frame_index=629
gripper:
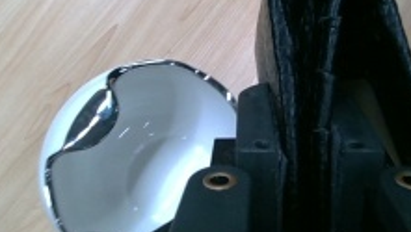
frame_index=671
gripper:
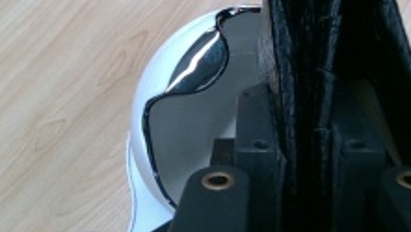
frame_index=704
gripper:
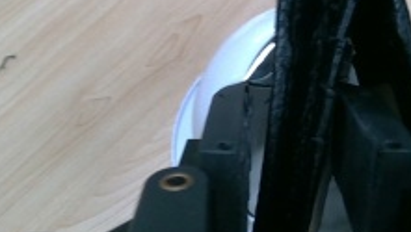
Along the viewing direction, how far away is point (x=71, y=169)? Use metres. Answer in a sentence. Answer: Along the camera's viewing axis, point (x=71, y=169) is 0.309 m out.
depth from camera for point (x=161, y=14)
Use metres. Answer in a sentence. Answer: The range from the camera to point (x=161, y=14) is 0.340 m.
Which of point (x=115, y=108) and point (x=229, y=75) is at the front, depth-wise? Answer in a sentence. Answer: Between point (x=115, y=108) and point (x=229, y=75), the one that comes first in depth is point (x=229, y=75).
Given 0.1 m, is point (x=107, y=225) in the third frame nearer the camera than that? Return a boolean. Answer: false
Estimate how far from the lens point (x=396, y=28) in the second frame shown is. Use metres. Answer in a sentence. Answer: Relative to the camera, point (x=396, y=28) in the second frame shown sits at a depth of 0.089 m.
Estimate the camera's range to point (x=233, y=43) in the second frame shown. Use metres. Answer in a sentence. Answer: Looking through the camera, point (x=233, y=43) in the second frame shown is about 0.207 m away.
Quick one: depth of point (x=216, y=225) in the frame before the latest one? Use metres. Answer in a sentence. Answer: The range from the camera to point (x=216, y=225) in the frame before the latest one is 0.063 m.
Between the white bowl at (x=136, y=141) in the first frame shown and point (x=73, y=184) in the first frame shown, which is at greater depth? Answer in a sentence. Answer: Between point (x=73, y=184) in the first frame shown and the white bowl at (x=136, y=141) in the first frame shown, the one that lies farther from the camera is the white bowl at (x=136, y=141) in the first frame shown.
